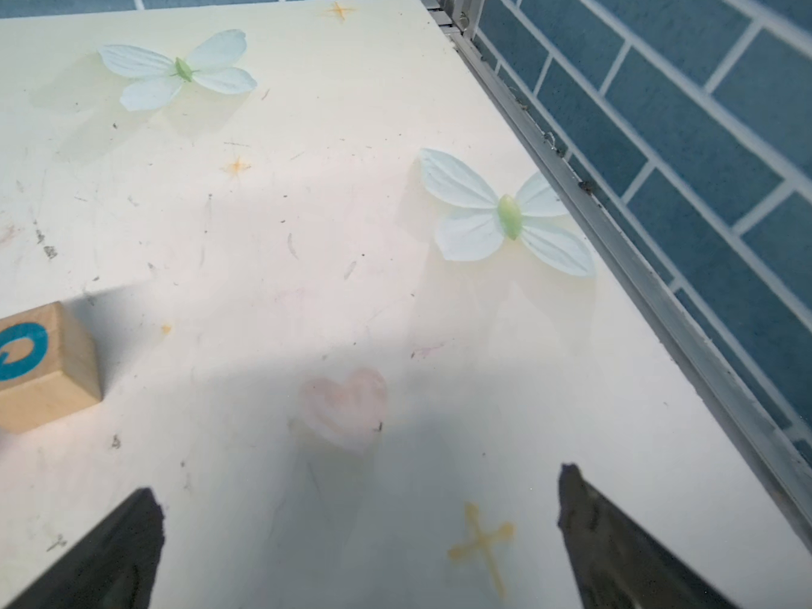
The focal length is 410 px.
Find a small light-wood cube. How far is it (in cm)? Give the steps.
Location: (32, 371)
Edge pixels: (11, 316), (44, 423)
Span in pixels = sqrt((44 - 11)^2 + (423 - 316)^2) = 112 px
Real span ≈ 3.9 cm
Depth = focal length * real span / span in pixels = 410 * 3.9 / 112 = 14.3 cm
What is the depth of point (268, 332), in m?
0.185
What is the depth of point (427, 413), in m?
0.171
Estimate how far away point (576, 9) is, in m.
0.309
